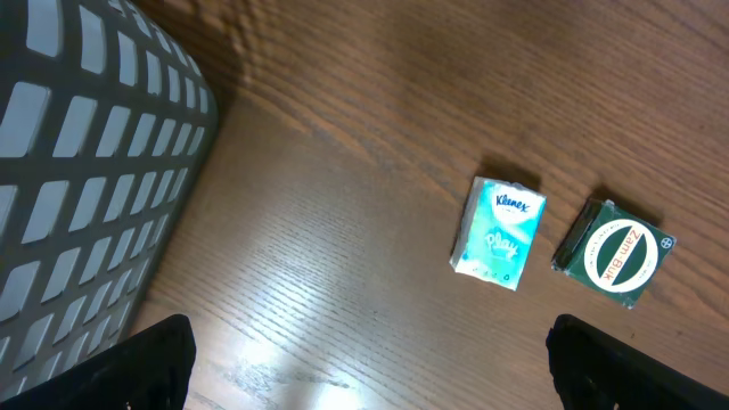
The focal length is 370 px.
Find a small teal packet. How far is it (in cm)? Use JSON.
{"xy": [505, 206], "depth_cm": 27.4}
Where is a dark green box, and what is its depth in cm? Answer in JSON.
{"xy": [613, 249], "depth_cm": 27.7}
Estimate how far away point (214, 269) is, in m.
0.320
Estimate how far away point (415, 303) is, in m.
0.314
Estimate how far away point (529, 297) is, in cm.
30.9
